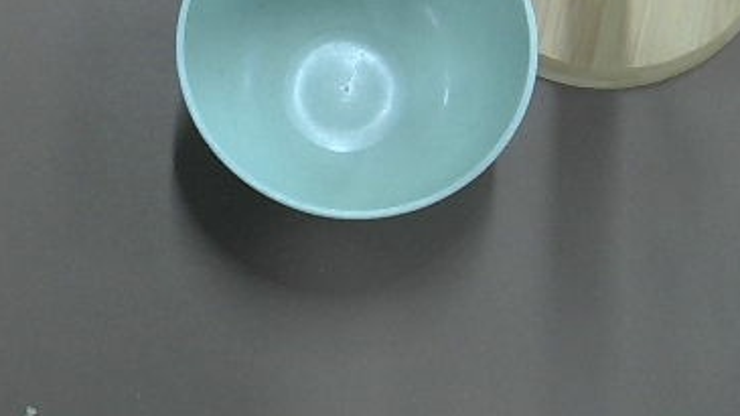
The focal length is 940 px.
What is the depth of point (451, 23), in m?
0.382
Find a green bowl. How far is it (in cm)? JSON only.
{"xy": [361, 45], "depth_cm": 40.0}
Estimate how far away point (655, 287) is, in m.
0.386
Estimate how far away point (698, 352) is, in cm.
38.0
